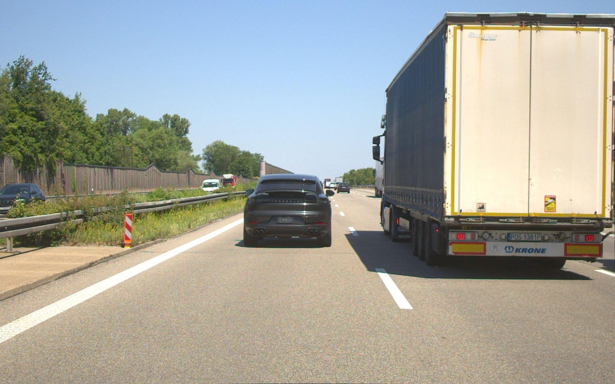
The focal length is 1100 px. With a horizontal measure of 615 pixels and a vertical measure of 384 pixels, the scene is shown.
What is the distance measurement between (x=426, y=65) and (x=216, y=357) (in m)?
12.7

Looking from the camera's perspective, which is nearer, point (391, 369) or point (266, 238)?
point (391, 369)

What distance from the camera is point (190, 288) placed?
14864 mm

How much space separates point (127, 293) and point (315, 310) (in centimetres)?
283

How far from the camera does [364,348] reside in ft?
31.8

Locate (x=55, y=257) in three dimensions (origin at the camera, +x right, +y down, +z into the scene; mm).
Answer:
(-4212, 1168, 18481)

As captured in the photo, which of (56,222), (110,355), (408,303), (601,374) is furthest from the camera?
(56,222)

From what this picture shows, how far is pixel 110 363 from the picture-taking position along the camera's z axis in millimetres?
9009

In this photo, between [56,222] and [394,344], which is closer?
[394,344]

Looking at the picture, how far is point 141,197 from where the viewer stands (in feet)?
98.7

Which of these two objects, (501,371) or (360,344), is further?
(360,344)

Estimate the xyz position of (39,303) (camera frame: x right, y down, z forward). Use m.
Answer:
(-3.14, 1.35, 12.96)

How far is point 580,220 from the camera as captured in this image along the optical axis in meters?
15.3

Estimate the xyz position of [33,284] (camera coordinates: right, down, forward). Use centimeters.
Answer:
(-353, 124, 1426)

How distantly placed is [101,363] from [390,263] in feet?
36.5

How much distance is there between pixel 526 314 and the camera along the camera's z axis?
40.8ft

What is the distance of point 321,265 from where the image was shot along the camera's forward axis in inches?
748

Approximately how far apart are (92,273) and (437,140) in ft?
20.7

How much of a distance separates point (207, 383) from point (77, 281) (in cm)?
800

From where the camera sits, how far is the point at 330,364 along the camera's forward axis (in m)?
8.90

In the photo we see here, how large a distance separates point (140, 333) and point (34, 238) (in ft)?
39.2

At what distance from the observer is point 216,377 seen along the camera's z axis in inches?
327

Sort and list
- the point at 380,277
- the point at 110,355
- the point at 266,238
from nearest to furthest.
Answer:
the point at 110,355 → the point at 380,277 → the point at 266,238
